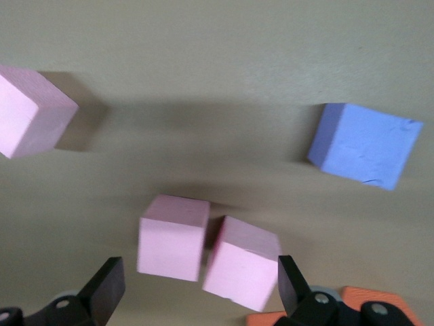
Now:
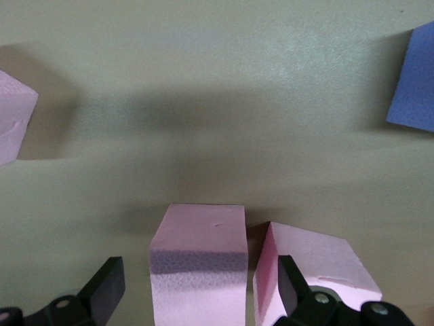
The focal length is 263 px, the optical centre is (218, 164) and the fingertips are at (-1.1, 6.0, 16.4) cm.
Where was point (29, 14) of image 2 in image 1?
[83, 54]
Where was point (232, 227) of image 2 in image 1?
[198, 213]
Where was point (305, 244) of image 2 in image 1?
[245, 232]
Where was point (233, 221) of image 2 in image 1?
[200, 209]
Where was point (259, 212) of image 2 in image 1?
[220, 209]
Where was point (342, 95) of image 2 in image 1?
[281, 136]
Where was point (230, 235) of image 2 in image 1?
[195, 217]
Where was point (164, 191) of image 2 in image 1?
[156, 184]
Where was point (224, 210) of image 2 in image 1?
[195, 202]
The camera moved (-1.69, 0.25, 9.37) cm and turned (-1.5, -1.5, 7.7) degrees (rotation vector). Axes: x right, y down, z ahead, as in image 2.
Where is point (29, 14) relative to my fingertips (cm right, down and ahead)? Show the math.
Same point in image 1: (83, 54)
Lens distortion: small
With the camera's turn undone = (83, 54) rotated by (1.5, 1.5, -7.7) degrees = (76, 66)
Disparity in y = 66 - 14 = 52 px
Pixels from centre = 66 - 164 = -98 px
Depth = (focal length × move down - pixels from centre × move ahead) / disparity = (263 × 0.25 - (-98) × 9.37) / 52 = (65.75 - (-918.26)) / 52 = 984.01 / 52 = 18.9 cm
Right of the camera = (x - centre x) × depth / focal length = (29 - 218) × 18.9 / 263 = -13.6 cm
Down from the camera = (y - centre y) × depth / focal length = (14 - 164) × 18.9 / 263 = -10.8 cm
From the fingertips = (right, down, depth) - fingertips = (-13.6, -10.8, 18.9) - (-1.1, 6.0, 16.4) = (-12.5, -16.8, 2.5) cm
If I closed now, would that point be between the fingertips? no
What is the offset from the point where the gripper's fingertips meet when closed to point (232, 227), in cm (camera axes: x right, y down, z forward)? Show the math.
Same point in image 1: (198, 213)
Lens distortion: small
With the camera's turn undone = (198, 213) rotated by (1.5, 1.5, -7.7) degrees = (211, 208)
Disparity in x = 211 - 232 = -21 px
Pixels from centre = 211 - 218 = -7 px
Depth = (focal length × move right - pixels from centre × move ahead) / disparity = (263 × (-1.69) - (-7) × 9.37) / (-21) = (-444.47 - (-65.59)) / (-21) = -378.88 / (-21) = 18.0 cm
Right of the camera = (x - centre x) × depth / focal length = (232 - 218) × 18.0 / 263 = 1.0 cm
Down from the camera = (y - centre y) × depth / focal length = (227 - 164) × 18.0 / 263 = 4.3 cm
From the fingertips = (right, down, depth) - fingertips = (1.0, 4.3, 18.0) - (-1.1, 6.0, 16.4) = (2.1, -1.7, 1.6) cm
If I closed now, would that point be between the fingertips? no
